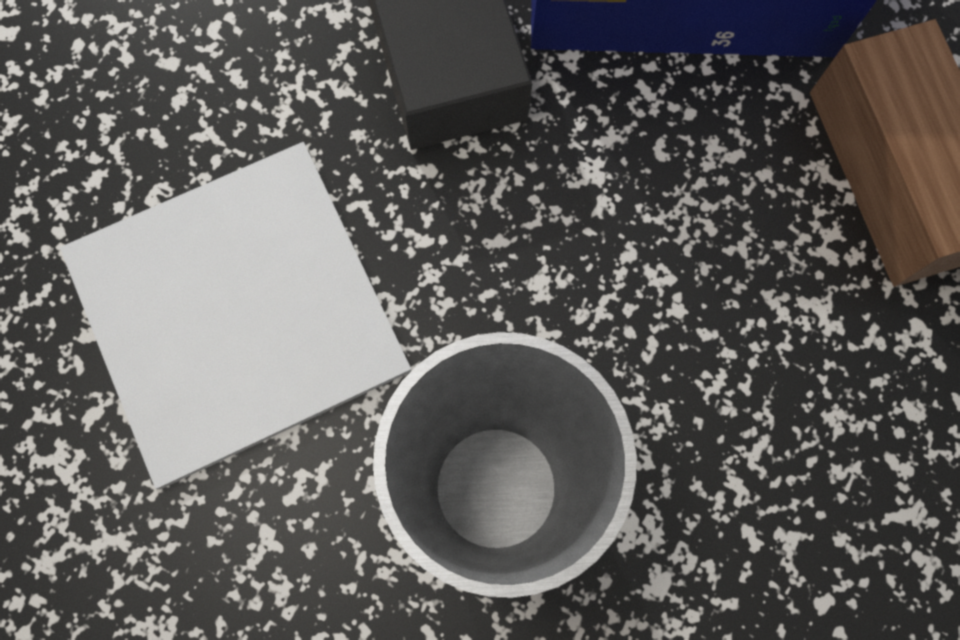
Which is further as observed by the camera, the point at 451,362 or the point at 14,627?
the point at 14,627

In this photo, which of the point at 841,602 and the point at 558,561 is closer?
the point at 558,561

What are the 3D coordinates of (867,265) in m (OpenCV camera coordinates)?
(0.153, -0.022, 0.377)

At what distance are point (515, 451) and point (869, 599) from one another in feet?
0.46

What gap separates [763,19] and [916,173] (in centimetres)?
8.4

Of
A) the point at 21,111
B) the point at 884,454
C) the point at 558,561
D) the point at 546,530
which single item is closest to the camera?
the point at 558,561

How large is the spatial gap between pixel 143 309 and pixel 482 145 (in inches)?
5.82

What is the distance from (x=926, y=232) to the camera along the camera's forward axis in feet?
1.12

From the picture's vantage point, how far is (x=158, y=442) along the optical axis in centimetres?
35.3

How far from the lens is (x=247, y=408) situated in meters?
0.36

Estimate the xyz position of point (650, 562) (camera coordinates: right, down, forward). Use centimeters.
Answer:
(6.2, 8.9, 34.9)

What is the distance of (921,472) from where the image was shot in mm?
357

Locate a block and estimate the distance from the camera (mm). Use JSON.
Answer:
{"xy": [899, 144], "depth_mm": 349}

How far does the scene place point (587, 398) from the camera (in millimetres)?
271

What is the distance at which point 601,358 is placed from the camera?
367 millimetres

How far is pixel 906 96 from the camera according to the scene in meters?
0.35

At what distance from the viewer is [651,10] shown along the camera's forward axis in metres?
0.37

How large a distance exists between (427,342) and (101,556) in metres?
0.14
